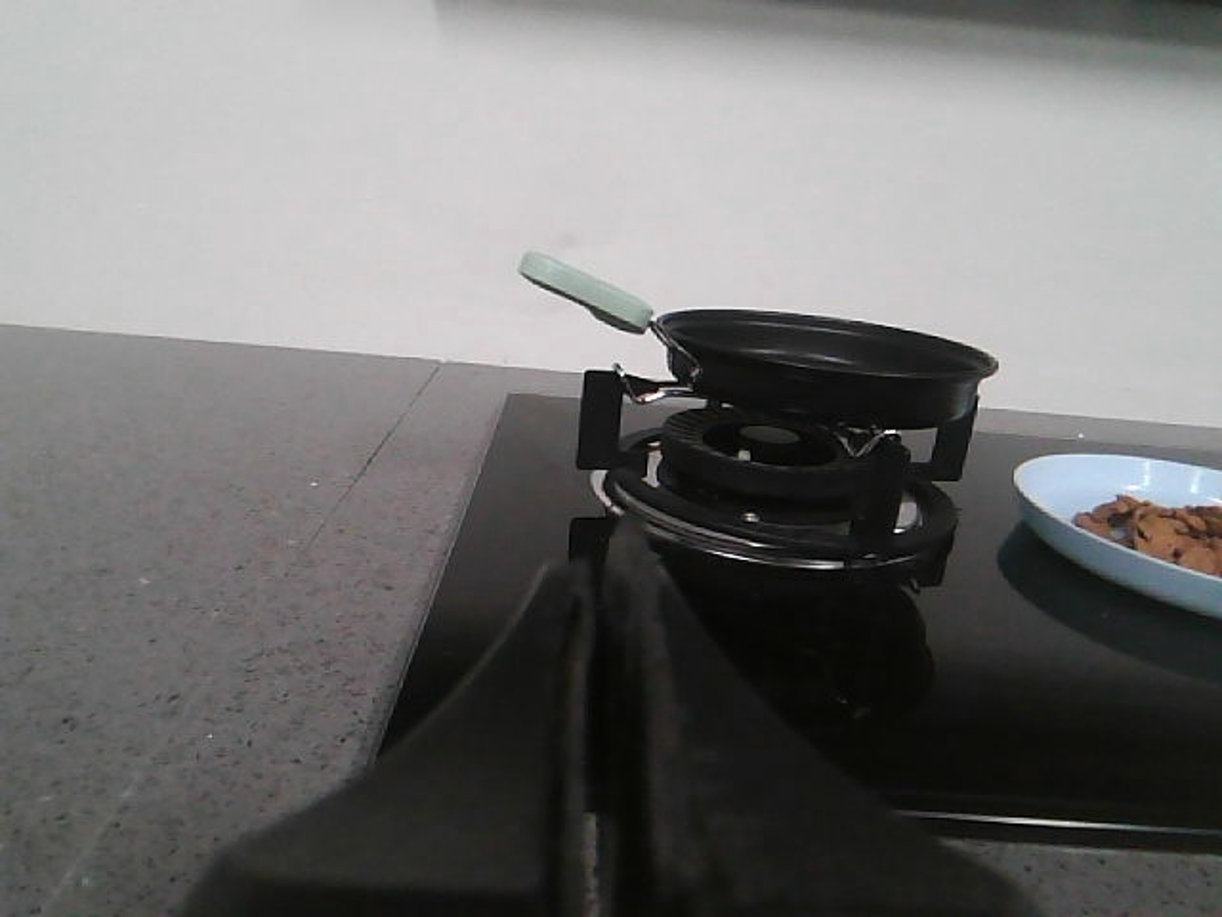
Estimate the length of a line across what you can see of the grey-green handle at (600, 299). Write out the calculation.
Physical span ≈ 6.1 cm
Edge pixels: (521, 260), (647, 323)
Span in pixels = √((647 - 521)² + (323 - 260)²) = 141 px
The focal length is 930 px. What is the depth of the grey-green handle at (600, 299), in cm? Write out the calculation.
Depth = focal length · physical span / span in pixels = 930 · 6.1 / 141 = 40.2 cm
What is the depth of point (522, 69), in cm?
68.1
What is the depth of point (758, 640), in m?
0.346
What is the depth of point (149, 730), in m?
0.272
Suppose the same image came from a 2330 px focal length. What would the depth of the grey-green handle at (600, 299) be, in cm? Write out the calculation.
Depth = focal length · physical span / span in pixels = 2330 · 6.1 / 141 = 100.8 cm
